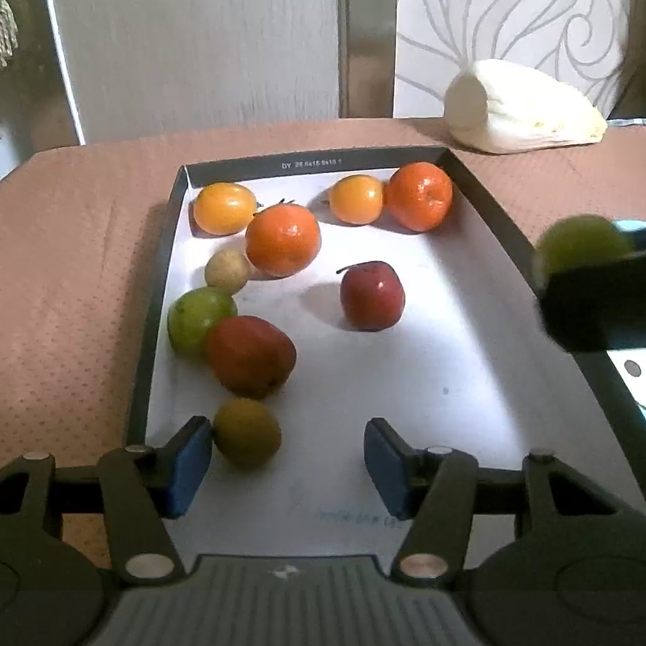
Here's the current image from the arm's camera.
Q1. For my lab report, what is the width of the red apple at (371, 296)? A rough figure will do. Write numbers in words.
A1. Three centimetres.

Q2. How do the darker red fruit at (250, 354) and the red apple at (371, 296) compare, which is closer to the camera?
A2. The darker red fruit.

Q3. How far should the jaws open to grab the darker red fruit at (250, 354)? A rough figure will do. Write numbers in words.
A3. Three centimetres.

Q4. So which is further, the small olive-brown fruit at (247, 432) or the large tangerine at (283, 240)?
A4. The large tangerine.

